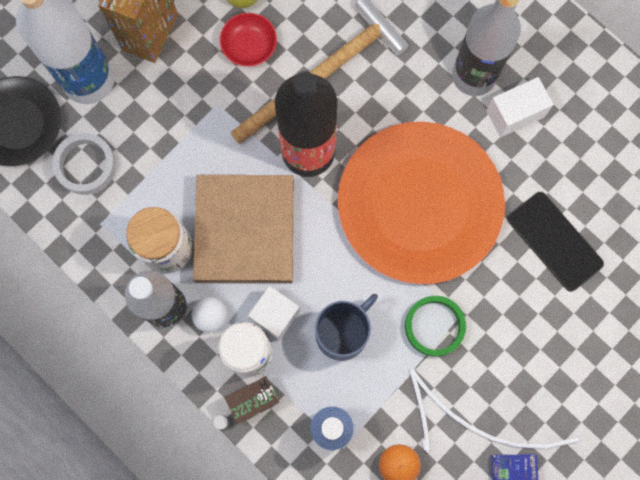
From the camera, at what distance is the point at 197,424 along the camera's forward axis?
2.155 m

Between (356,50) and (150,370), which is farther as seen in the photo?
(150,370)

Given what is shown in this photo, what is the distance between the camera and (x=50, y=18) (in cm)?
125.3

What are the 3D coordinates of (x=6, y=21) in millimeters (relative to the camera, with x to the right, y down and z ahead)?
(-533, -372, 1542)

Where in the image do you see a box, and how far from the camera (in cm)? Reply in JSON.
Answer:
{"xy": [252, 400], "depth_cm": 136.6}

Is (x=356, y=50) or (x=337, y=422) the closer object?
(x=337, y=422)

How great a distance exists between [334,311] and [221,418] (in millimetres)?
241

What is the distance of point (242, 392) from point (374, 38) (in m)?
0.621

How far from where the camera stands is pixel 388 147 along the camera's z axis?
1483 mm

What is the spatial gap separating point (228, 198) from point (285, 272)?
150 mm

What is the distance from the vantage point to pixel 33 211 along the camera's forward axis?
147.7 centimetres

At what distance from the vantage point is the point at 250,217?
4.712 feet

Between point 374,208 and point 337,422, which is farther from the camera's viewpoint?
point 374,208

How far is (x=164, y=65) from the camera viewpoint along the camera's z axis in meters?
1.526

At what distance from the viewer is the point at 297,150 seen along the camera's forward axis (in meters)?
1.349

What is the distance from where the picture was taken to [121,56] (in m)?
1.530

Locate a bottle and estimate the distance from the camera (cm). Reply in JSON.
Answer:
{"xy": [155, 299], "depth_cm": 127.2}

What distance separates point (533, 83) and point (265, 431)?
696mm

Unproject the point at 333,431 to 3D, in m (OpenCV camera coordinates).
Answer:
(0.019, 0.269, 1.275)
